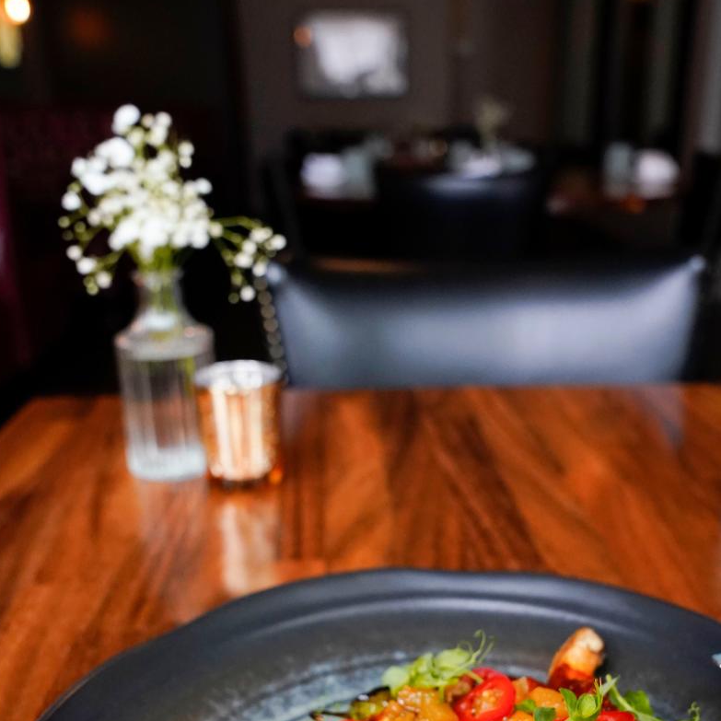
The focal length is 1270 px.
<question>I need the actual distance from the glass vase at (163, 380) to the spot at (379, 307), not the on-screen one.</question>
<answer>about 0.348 metres</answer>
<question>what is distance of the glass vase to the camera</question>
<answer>about 0.780 metres</answer>
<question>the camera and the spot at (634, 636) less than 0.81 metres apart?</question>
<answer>yep</answer>
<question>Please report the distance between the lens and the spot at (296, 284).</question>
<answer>about 1.067 metres</answer>
